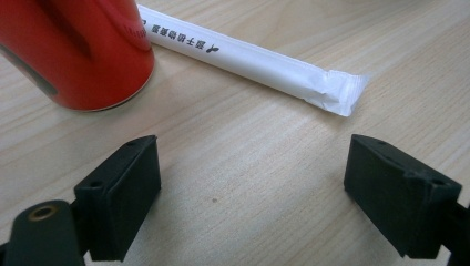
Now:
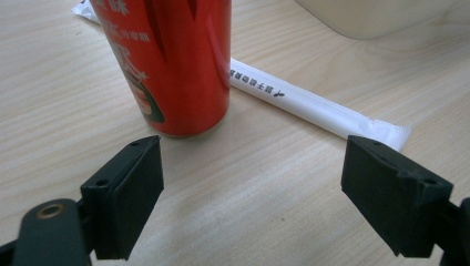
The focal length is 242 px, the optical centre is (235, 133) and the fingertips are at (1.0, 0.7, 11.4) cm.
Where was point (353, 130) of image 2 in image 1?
[302, 84]
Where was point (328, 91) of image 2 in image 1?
[278, 43]
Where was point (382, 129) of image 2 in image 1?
[338, 80]
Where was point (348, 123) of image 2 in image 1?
[297, 77]
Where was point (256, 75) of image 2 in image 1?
[186, 30]
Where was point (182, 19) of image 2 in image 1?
out of view
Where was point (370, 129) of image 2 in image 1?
[324, 81]
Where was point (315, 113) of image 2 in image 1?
[257, 69]
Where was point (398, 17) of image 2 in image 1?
out of view
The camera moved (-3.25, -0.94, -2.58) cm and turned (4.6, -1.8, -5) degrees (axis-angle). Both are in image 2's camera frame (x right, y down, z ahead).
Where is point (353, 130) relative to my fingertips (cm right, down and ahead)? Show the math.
Match in image 1: (302, 84)
Lens distortion: small
Without the rotation = (302, 84) rotated by (-4.6, 1.8, 5) degrees = (313, 110)
Disparity in x = 313 − 353 = -40 px
Pixels from centre = 313 − 235 = 78 px
Depth = (focal length × move right − pixels from centre × move ahead) ÷ disparity = (242 × (-3.25) − 78 × (-2.58)) ÷ (-40) = (-786.5 − (-201.24)) ÷ (-40) = -585.26 ÷ (-40) = 14.6 cm
Right of the camera = (x − centre x) × depth ÷ focal length = (353 − 235) × 14.6 ÷ 242 = 7.1 cm
Down from the camera = (y − centre y) × depth ÷ focal length = (130 − 133) × 14.6 ÷ 242 = -0.2 cm
Offset = (right, down, depth) − fingertips = (7.1, -0.2, 14.6) − (1.0, 0.7, 11.4) = (6.1, -0.9, 3.2) cm
Between the fingers? no
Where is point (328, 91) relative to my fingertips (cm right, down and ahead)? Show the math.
Match in image 1: (278, 43)
Lens distortion: small
Without the rotation = (278, 43) rotated by (-4.6, 1.8, 5) degrees = (291, 68)
Disparity in x = 291 − 328 = -37 px
Pixels from centre = 291 − 235 = 56 px
Depth = (focal length × move right − pixels from centre × move ahead) ÷ disparity = (242 × (-3.25) − 56 × (-2.58)) ÷ (-37) = (-786.5 − (-144.48)) ÷ (-37) = -642.02 ÷ (-37) = 17.4 cm
Right of the camera = (x − centre x) × depth ÷ focal length = (328 − 235) × 17.4 ÷ 242 = 6.7 cm
Down from the camera = (y − centre y) × depth ÷ focal length = (91 − 133) × 17.4 ÷ 242 = -3.0 cm
Offset = (right, down, depth) − fingertips = (6.7, -3.0, 17.4) − (1.0, 0.7, 11.4) = (5.7, -3.7, 6.0) cm
Between the fingers? no
